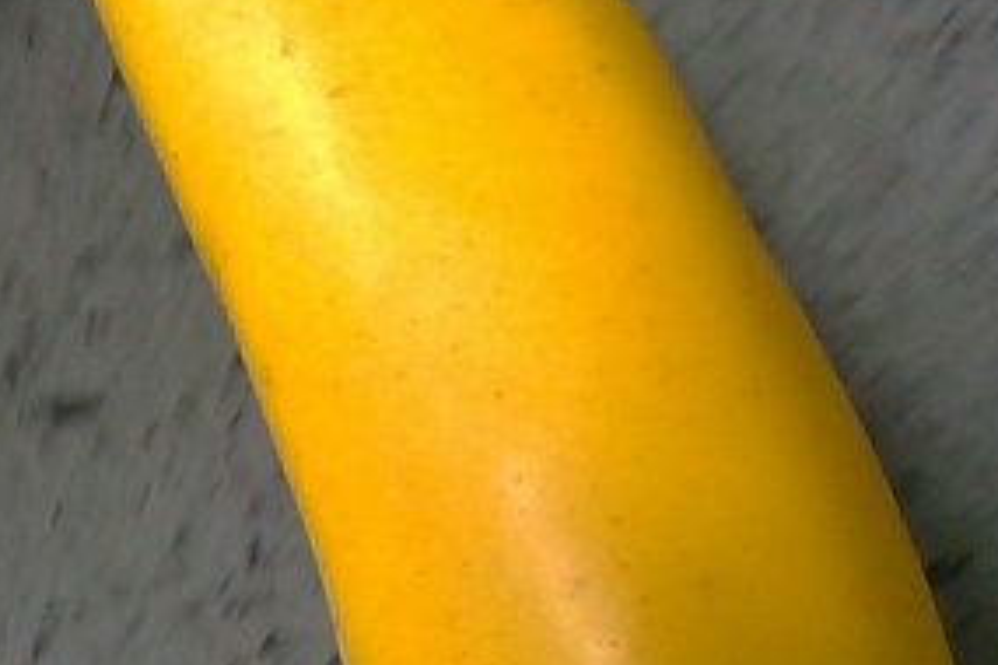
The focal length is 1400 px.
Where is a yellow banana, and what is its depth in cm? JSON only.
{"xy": [523, 442], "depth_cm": 7.6}
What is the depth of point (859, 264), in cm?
14.1
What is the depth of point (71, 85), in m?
0.142
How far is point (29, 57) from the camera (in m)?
0.145
